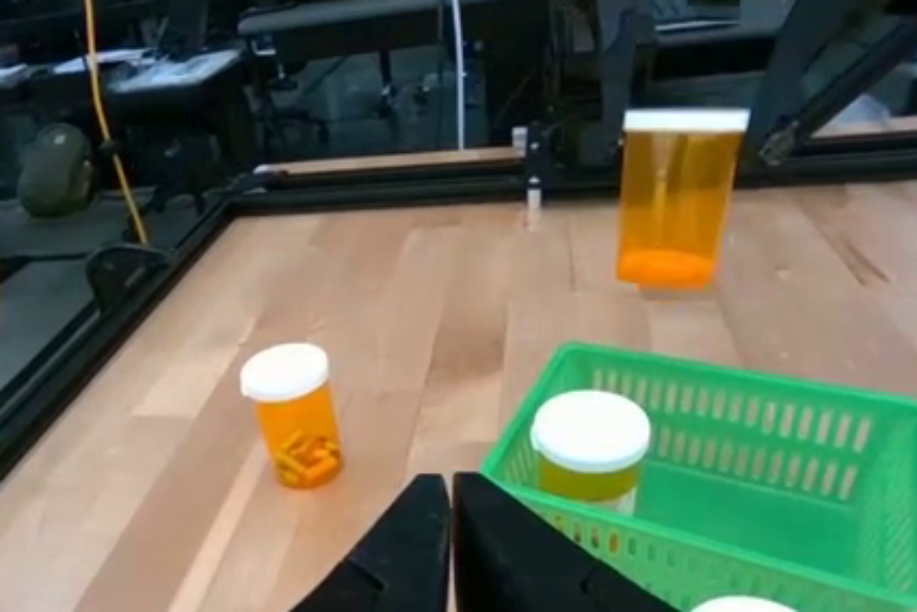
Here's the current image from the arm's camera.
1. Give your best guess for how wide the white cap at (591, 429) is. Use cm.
Somewhere near 4.5 centimeters.
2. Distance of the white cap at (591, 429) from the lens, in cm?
Somewhere near 27.9 centimeters.
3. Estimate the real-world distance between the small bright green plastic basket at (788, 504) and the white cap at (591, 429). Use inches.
4.6 inches
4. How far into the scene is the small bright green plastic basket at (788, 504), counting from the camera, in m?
0.319 meters or so.
